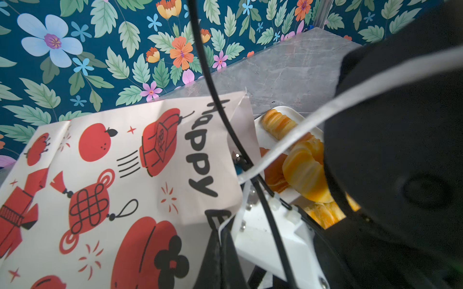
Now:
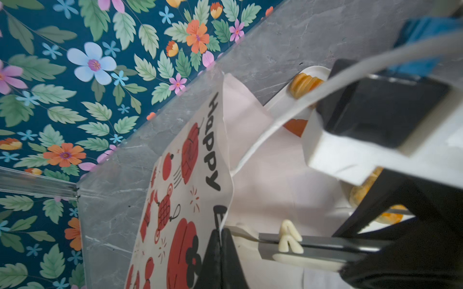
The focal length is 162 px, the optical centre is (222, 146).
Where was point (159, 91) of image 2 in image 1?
[128, 93]
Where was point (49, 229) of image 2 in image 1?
out of view
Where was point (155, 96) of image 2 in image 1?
[121, 98]
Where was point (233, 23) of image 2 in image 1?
[218, 53]
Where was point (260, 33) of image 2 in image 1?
[240, 68]
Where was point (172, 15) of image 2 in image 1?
[160, 24]
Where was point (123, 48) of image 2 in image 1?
[96, 36]
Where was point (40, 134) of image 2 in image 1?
out of view
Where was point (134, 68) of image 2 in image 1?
[105, 61]
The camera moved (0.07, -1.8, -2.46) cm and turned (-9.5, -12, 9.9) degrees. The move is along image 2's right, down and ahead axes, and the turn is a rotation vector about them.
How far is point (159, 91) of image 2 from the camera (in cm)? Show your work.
In image 1: (128, 93)
Lens distortion: small
Corrected for the turn = (128, 93) rotated by (9.5, 12, -9.9) degrees = (156, 82)
Shift in y = 82 - 91 = -9 px, too small to triangulate
Depth: about 49.8 cm
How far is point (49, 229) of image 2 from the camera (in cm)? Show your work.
In image 1: out of view, so can't triangulate
Depth: about 43.4 cm
